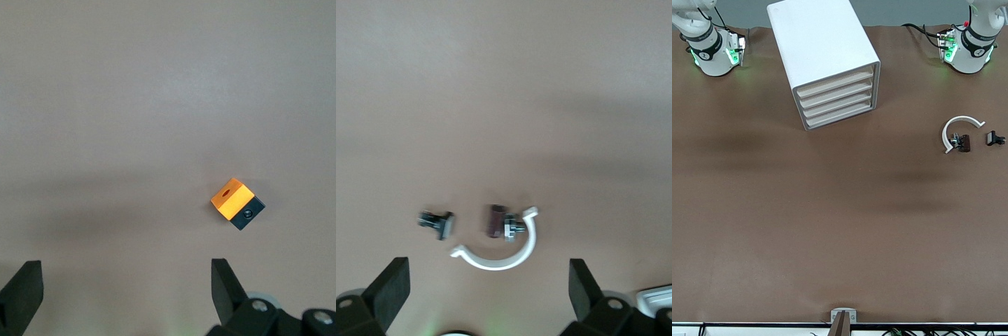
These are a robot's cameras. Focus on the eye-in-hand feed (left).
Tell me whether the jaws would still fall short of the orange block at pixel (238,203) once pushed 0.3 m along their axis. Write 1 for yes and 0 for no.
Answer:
1
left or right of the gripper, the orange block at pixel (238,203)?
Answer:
Right
